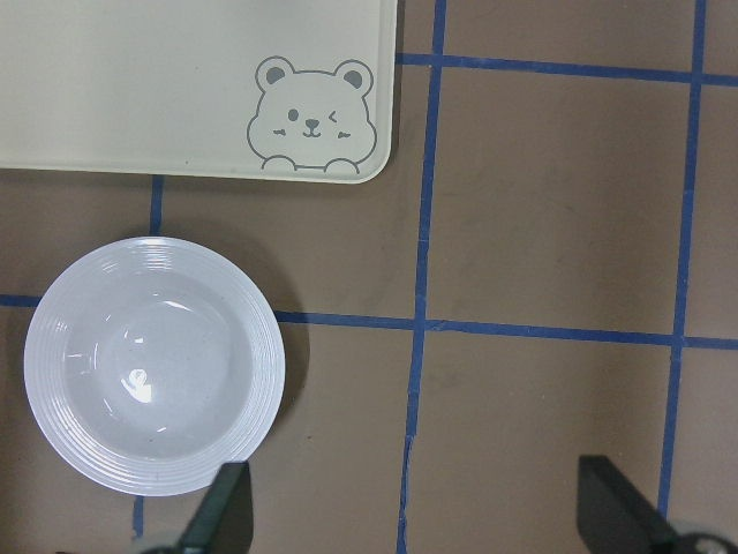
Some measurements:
Q: What distance along the pointing axis separates the jaws from the plate near (155, 364)?
A: 0.317 meters
Q: Relative to the gripper, how far over to the left or right is the plate near (155, 364)?
A: left 0.207 meters
